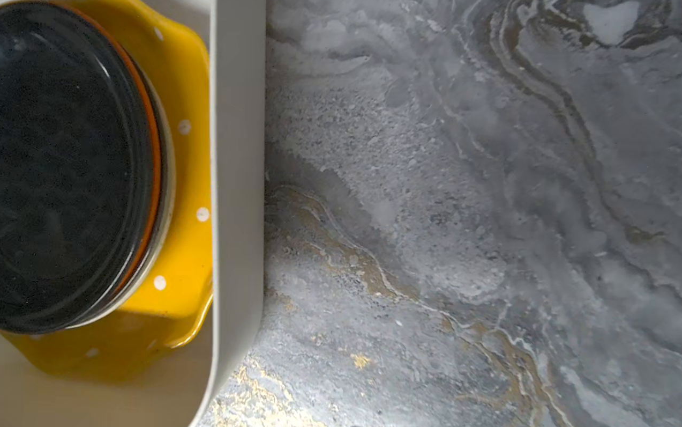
<question>does the spot at [652, 331] sit further than 25 centimeters away from the lens</question>
<answer>No.</answer>
<question>distance camera the spot at [469, 337]
Use centimetres.</question>
<answer>About 18.6 centimeters.</answer>
<question>Depth check: which is nearer the camera, the spot at [150, 145] or the spot at [435, 366]?</question>
<answer>The spot at [150, 145].</answer>
